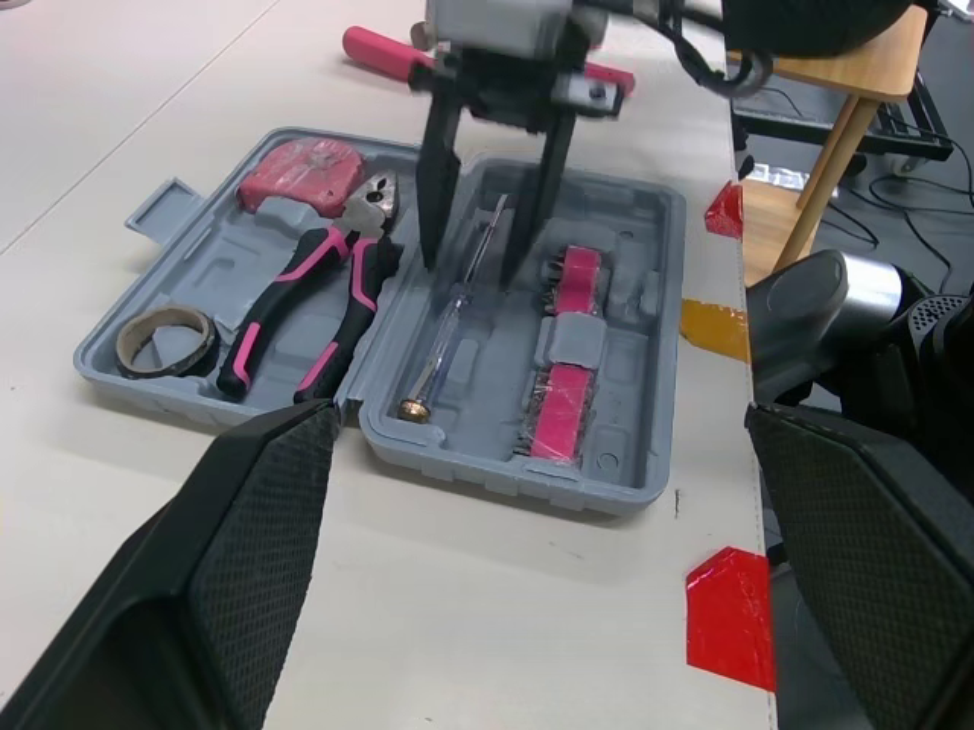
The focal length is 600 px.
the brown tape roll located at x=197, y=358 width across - 4.3 cm
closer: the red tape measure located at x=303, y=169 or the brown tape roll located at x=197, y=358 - The brown tape roll
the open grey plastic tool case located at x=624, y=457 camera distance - 24.1 cm
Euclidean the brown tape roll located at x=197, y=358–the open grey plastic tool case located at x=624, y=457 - 18.5 cm
